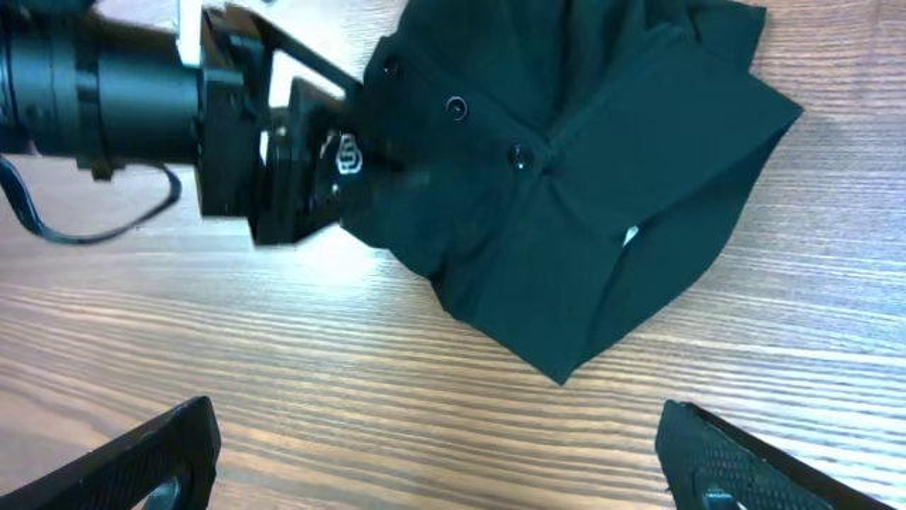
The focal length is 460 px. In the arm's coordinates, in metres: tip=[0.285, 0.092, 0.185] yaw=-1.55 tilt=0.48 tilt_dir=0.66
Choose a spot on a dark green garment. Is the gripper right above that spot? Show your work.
Dark green garment: pixel (589, 125)
Where the gripper would land: (542, 297)
Error right in the image: about 0.026 m
Error up in the image: about 0.098 m
Image right, in the arm's axes = (cos(yaw), sin(yaw)) = (cos(-1.55), sin(-1.55)) = (0.021, -1.000)
Image up, in the arm's axes = (-sin(yaw), cos(yaw)) = (1.000, 0.021)
Move = error right * image right + error up * image up = 0.026 * (0.021, -1.000) + 0.098 * (1.000, 0.021) = (0.099, -0.024) m
Target = tip + move = (0.285, 0.092) + (0.099, -0.024) = (0.384, 0.068) m
Length of the move = sqrt(0.099^2 + (-0.024)^2) = 0.102 m
Lined up (within 0.02 m)? 0.102 >= 0.02, so no
